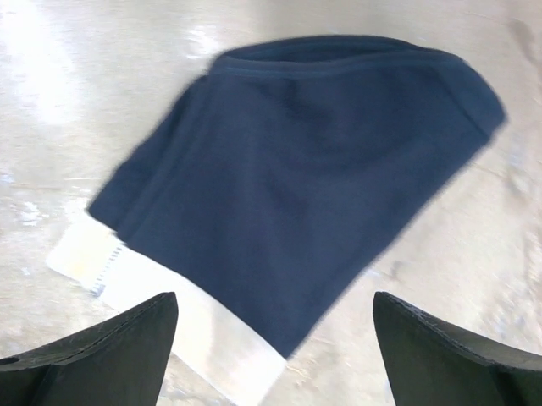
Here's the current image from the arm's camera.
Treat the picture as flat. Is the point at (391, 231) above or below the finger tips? above
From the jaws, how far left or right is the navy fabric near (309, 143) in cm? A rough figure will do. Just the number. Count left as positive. -2
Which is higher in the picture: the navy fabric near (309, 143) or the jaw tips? the navy fabric near (309, 143)
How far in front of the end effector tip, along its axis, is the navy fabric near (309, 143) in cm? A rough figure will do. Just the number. 10
